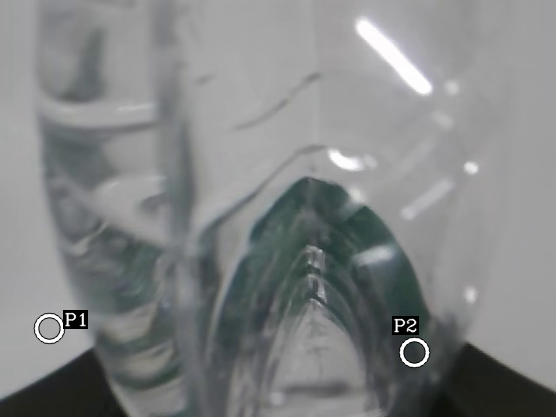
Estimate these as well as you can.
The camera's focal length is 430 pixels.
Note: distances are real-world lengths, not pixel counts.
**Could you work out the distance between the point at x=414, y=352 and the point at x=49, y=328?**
294 millimeters

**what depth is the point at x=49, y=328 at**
297 millimeters

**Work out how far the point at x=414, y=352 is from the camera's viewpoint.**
76 millimeters

